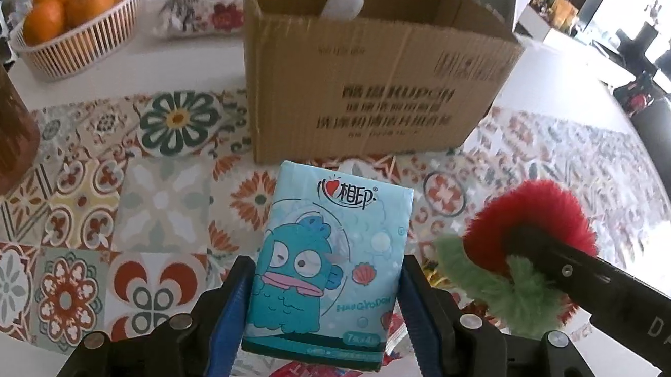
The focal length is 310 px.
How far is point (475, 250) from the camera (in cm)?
13.4
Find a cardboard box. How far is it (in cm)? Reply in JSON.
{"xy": [411, 75], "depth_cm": 22.4}
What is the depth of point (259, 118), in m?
0.23
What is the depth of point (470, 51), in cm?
21.0
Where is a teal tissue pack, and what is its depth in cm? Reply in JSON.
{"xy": [335, 235], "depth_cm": 10.6}
